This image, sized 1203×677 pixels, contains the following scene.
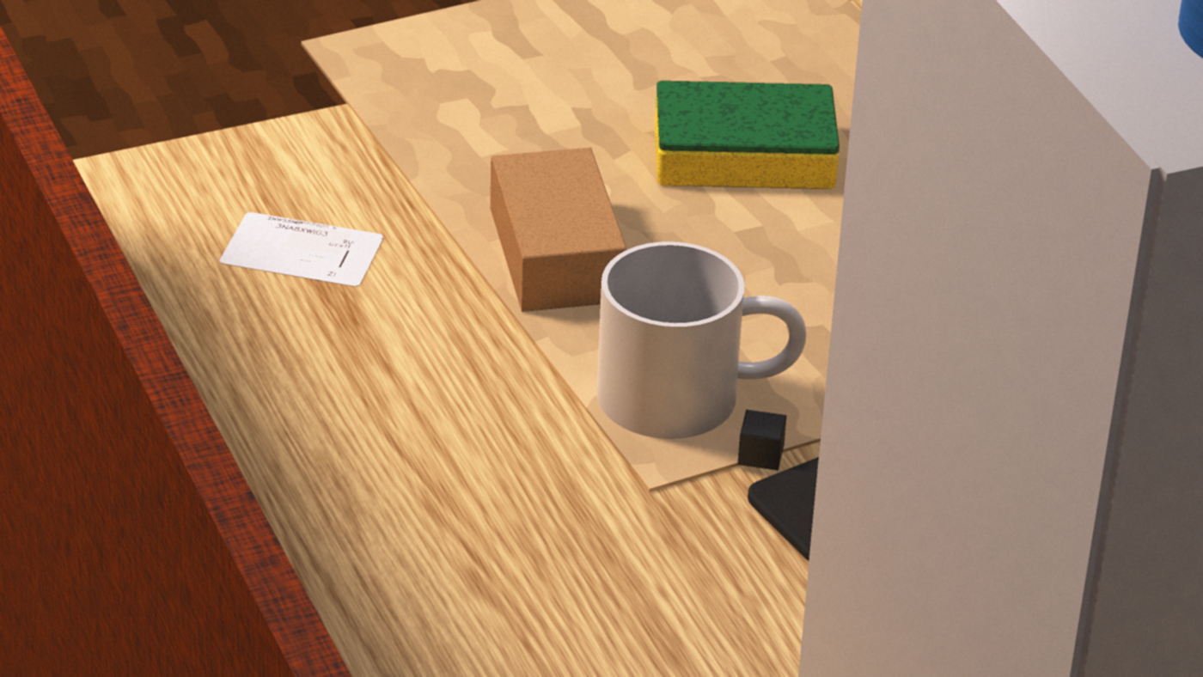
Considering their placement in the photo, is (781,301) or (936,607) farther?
(781,301)

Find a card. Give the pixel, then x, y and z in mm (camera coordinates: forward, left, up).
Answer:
(302, 249), at (2002, 178, 53)

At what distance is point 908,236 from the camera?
1423 millimetres

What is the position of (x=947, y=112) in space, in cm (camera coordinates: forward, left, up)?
(136.2, -14.0, 9.1)

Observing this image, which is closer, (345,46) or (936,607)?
(936,607)

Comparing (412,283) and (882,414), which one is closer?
(882,414)

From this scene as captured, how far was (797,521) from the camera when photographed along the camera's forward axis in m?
1.81

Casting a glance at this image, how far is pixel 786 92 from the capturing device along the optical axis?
209.4 centimetres

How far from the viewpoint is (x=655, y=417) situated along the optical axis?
73.24 inches

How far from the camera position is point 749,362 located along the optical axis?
1888 millimetres

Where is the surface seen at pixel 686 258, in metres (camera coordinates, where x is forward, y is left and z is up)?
(1.885, -0.048, 0.045)

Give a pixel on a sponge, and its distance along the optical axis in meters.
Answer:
[746, 135], 2.054 meters

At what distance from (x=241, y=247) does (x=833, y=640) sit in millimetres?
553

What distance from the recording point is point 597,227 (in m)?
1.96

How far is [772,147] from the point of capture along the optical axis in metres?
2.05

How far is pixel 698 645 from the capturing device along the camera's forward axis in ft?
5.70

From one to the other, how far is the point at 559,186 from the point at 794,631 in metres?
0.36

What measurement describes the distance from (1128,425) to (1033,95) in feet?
0.43

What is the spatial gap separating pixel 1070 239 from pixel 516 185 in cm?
74.5
